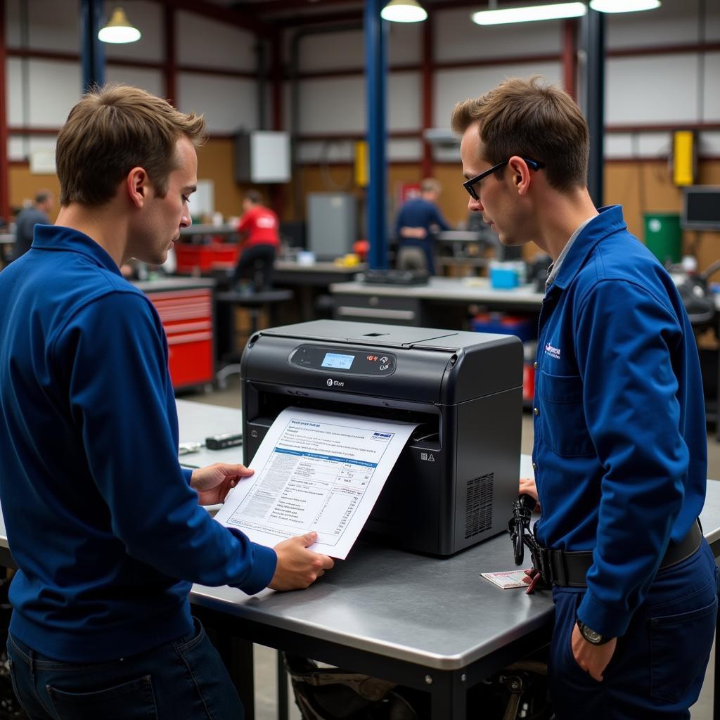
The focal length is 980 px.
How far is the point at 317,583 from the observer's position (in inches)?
61.6

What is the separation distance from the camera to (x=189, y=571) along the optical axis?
127 centimetres

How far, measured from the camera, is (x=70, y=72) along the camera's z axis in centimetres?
1052

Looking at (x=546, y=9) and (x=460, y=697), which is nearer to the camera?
(x=460, y=697)

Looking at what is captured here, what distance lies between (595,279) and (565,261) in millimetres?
107

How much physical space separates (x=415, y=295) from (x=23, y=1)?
20.8ft

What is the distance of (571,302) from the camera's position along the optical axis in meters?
1.38

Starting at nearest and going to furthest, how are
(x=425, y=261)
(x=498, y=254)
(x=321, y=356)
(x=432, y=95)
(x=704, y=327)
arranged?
(x=321, y=356), (x=704, y=327), (x=498, y=254), (x=425, y=261), (x=432, y=95)

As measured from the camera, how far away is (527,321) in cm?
646

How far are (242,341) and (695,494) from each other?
8.11 m

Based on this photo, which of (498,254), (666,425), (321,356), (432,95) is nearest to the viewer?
(666,425)

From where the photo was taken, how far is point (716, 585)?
1493mm

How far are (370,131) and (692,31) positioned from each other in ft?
15.8

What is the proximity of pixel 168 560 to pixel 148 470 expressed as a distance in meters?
0.13

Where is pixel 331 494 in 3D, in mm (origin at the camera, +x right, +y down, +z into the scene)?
(-47, 222, 1620)

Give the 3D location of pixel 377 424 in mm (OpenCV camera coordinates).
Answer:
(31, 110, 1681)

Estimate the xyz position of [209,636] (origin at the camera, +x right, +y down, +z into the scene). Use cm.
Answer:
(-26, 47, 166)

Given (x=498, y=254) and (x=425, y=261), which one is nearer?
(x=498, y=254)

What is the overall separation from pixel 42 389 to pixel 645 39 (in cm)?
1002

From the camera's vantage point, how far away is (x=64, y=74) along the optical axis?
34.3 feet

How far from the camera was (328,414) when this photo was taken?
1.76 metres

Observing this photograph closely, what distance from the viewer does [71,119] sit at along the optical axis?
4.28 feet

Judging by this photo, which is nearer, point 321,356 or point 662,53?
point 321,356
